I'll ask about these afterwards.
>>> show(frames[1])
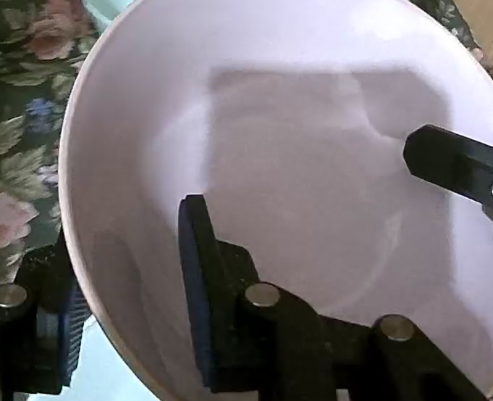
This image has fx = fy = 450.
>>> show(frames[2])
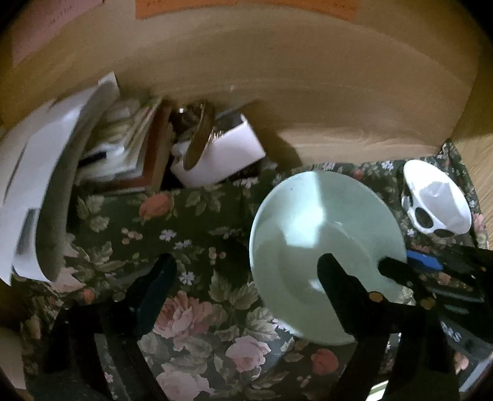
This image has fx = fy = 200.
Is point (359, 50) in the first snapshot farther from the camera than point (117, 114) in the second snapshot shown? yes
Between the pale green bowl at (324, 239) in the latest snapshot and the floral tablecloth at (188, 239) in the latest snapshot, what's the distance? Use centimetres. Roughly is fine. 13
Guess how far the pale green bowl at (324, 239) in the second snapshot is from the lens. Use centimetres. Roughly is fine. 18
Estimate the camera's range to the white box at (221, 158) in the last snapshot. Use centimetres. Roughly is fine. 15
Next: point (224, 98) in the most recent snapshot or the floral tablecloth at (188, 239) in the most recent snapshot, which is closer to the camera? floral tablecloth at (188, 239) in the most recent snapshot
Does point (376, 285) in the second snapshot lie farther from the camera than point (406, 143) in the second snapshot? no
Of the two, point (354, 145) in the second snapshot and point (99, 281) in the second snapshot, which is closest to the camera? point (99, 281) in the second snapshot
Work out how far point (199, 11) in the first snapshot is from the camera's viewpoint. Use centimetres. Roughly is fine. 13
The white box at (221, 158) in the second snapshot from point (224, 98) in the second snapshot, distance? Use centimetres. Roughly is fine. 8
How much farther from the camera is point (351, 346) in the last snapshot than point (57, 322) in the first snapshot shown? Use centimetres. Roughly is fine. 5
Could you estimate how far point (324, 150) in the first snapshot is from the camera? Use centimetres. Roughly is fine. 17
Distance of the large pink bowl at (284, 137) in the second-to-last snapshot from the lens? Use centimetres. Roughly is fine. 16
